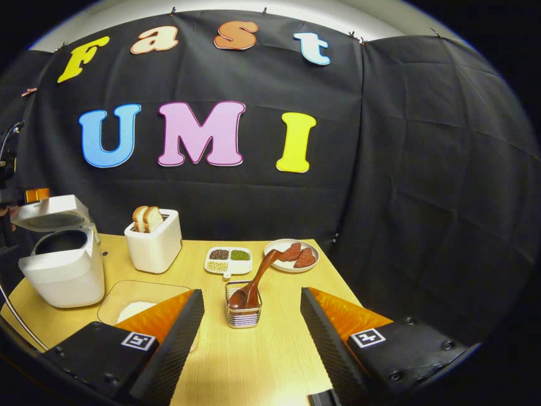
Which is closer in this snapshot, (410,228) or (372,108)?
(410,228)

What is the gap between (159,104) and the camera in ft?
2.122

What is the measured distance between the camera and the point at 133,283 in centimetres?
37.3

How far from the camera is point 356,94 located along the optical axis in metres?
0.865

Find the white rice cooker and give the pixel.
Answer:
[63,267]

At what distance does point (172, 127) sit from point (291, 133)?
52.0 cm

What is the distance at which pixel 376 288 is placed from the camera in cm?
81.1

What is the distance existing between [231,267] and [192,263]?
136 millimetres

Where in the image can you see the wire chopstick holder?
(244,314)

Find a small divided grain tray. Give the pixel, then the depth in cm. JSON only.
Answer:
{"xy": [228, 261], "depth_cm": 64.1}

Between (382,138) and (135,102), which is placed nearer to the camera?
(135,102)

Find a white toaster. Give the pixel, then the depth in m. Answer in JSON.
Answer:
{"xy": [154, 242], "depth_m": 0.492}

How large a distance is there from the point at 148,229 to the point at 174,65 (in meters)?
0.800

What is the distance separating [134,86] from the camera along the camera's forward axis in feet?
1.862

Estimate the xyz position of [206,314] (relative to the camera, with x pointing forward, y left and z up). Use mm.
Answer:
(412, 154, -323)

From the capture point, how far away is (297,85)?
0.777 m

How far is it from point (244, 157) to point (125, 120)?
1.893 ft

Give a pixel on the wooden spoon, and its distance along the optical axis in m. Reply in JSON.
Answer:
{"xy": [259, 276], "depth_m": 0.423}

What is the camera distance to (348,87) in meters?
0.842

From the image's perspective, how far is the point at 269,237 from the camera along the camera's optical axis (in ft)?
3.182

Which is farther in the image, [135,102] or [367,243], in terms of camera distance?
[367,243]

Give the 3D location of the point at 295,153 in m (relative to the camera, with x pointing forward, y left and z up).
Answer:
(0.876, -0.119, 0.251)
